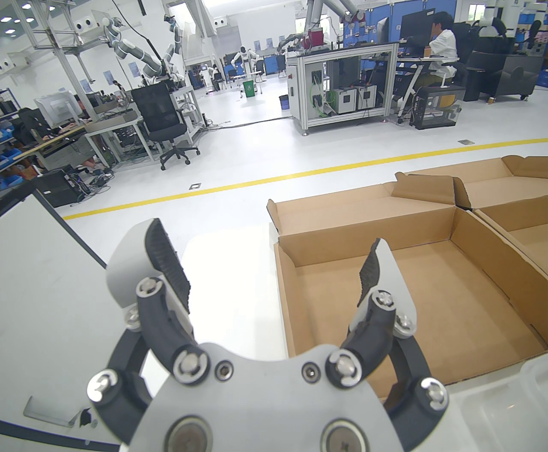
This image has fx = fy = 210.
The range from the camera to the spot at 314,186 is 75.4 inches.
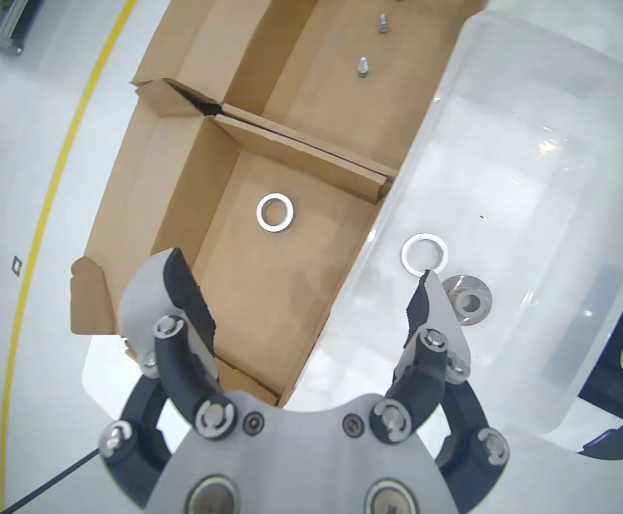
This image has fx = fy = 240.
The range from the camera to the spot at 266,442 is 2.1 inches.
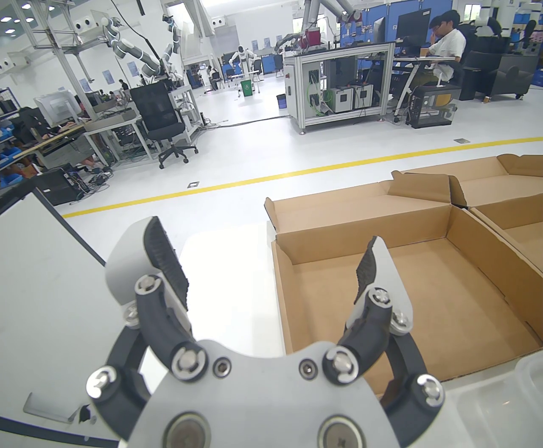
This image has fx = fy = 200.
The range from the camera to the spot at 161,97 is 106.1 inches.
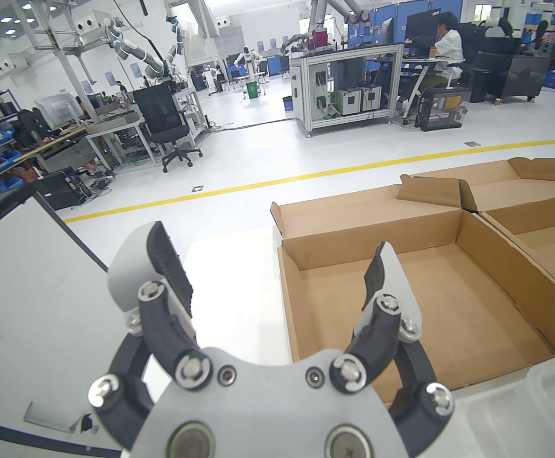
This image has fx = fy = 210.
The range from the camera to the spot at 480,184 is 18.7 inches.
